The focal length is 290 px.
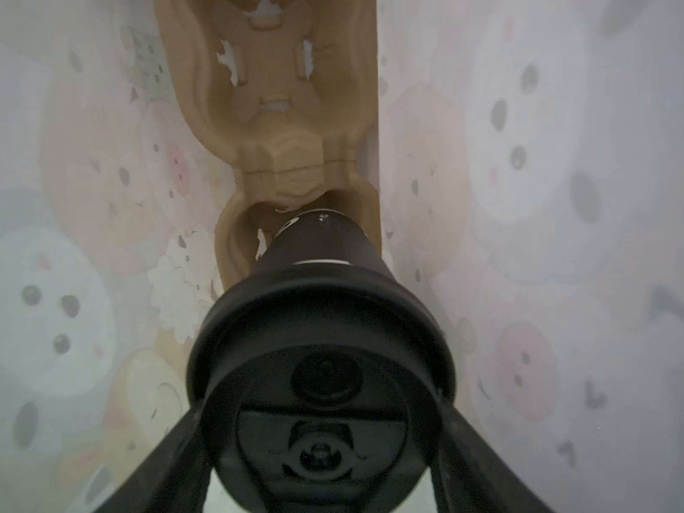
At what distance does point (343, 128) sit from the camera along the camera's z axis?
0.14 metres

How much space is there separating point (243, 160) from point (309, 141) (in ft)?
0.10

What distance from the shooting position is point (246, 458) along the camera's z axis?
2.72 inches

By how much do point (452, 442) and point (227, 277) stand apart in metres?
0.11

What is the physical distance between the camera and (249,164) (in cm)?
12.7

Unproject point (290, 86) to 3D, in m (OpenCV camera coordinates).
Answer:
(-0.026, -0.080, 0.140)

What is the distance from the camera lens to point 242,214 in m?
0.14

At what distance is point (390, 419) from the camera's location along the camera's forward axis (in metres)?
0.07

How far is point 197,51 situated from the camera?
0.12 metres

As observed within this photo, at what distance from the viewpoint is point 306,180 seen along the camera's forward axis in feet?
0.44

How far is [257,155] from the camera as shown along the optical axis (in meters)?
0.12

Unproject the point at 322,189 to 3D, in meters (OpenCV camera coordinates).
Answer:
(-0.010, -0.031, 0.140)

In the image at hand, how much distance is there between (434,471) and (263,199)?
111mm

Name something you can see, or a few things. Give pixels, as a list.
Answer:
- brown cardboard carrier [267,111]
- takeout coffee [321,248]
